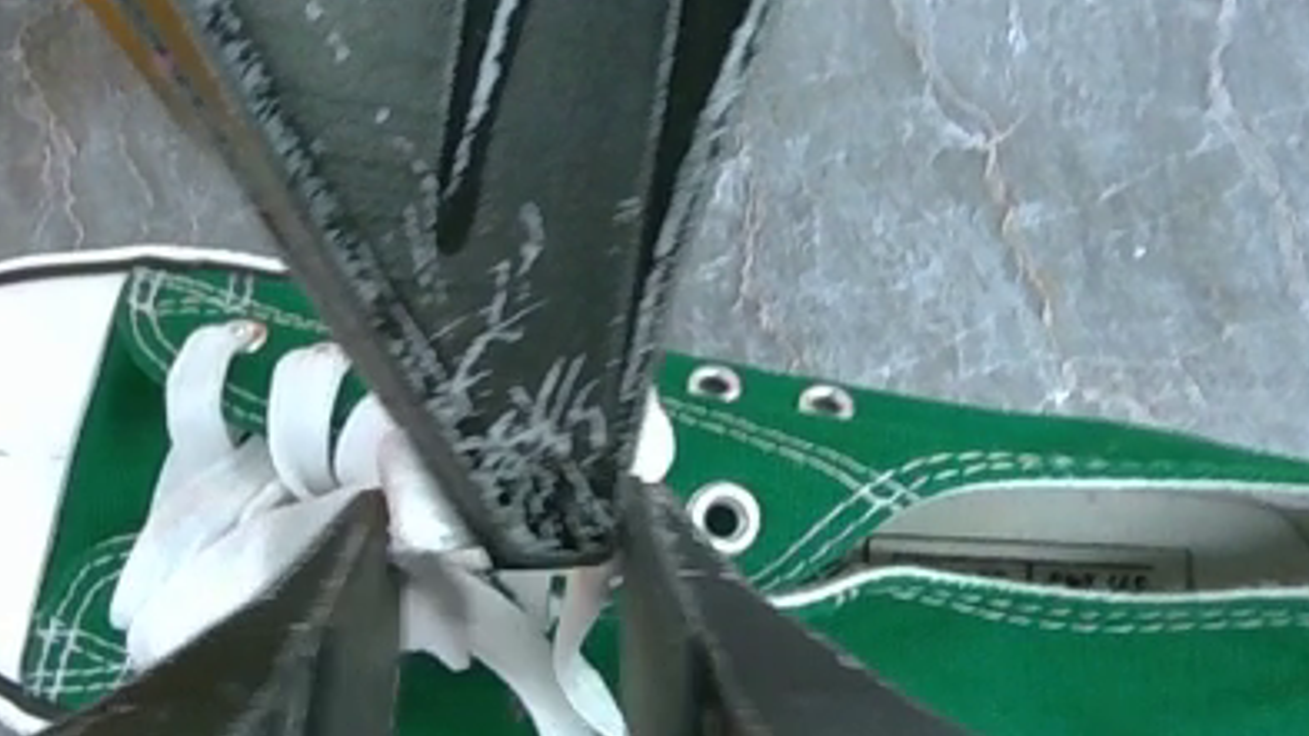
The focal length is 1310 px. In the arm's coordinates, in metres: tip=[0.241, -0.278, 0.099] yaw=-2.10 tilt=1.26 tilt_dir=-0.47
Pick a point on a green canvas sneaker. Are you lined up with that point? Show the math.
Green canvas sneaker: pixel (88, 451)
Spot straight below the gripper: (512, 517)
Error right in the picture: about -0.077 m
Error up in the picture: about 0.025 m
Picture right, in the arm's axes = (cos(yaw), sin(yaw)) = (cos(-2.10), sin(-2.10)) = (-0.505, -0.863)
Picture up, in the arm's axes = (-sin(yaw), cos(yaw)) = (0.863, -0.505)
Move = error right * picture right + error up * picture up = -0.077 * (-0.505, -0.863) + 0.025 * (0.863, -0.505) = (0.060, 0.054) m
Target = tip + move = (0.241, -0.278) + (0.060, 0.054) = (0.301, -0.224) m
Length of the move = sqrt(0.060^2 + 0.054^2) = 0.081 m
Lined up (within 0.02 m)? 0.081 >= 0.02, so no
